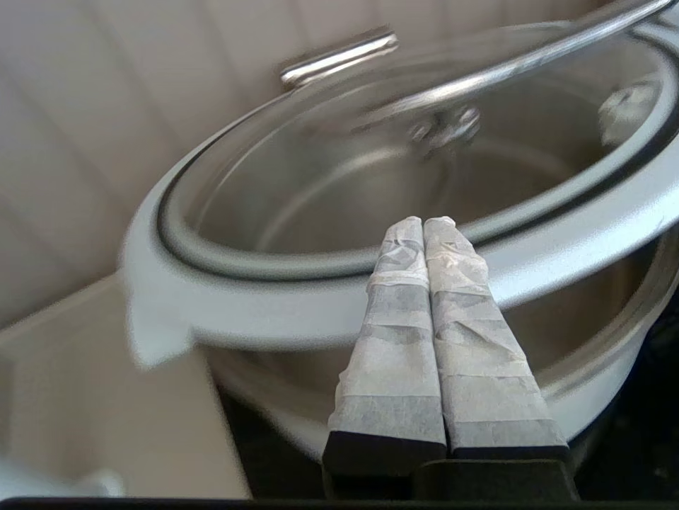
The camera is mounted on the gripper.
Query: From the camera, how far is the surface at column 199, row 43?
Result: 42.0 centimeters.
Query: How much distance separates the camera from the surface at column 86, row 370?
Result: 42.6 centimeters.
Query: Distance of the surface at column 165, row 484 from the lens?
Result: 32.6 centimeters.
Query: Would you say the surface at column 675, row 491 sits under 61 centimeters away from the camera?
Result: Yes.
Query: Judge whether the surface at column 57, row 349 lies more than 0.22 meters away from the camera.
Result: Yes.
